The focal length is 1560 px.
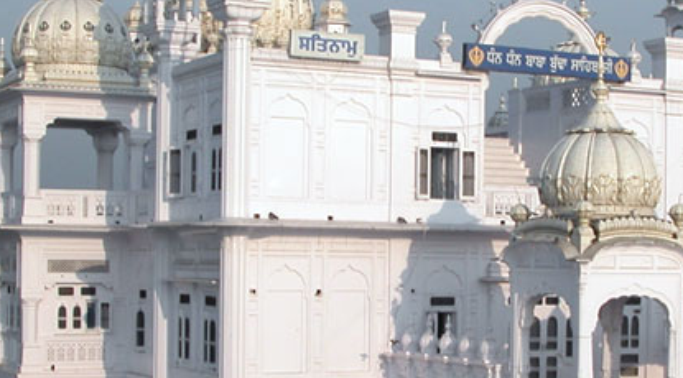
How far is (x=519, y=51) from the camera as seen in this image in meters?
23.4

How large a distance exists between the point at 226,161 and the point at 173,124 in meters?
2.56

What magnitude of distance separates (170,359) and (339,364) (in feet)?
10.3

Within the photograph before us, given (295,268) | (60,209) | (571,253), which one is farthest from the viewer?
(60,209)

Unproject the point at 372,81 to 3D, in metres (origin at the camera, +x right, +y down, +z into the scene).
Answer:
(0.46, -1.58, 23.03)

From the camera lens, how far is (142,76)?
2877 cm

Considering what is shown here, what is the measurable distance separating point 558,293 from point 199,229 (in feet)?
19.5

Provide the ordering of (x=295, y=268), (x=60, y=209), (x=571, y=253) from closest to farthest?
(x=571, y=253)
(x=295, y=268)
(x=60, y=209)

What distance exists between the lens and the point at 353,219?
22.8 m

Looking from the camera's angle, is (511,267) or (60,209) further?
(60,209)

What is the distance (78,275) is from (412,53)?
7.88 metres

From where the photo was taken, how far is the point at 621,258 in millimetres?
18584

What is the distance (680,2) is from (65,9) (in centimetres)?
1123

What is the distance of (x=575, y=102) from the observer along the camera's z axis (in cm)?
2531

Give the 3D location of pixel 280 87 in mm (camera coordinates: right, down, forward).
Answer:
(-864, -1444, 22475)

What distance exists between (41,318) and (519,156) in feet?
28.7

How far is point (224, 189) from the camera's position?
867 inches

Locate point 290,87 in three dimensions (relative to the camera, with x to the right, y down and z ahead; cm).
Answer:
(-73, -145, 2254)

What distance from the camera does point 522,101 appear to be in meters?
26.7

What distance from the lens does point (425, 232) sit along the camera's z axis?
905 inches

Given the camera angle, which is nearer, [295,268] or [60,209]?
[295,268]

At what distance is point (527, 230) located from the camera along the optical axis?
760 inches
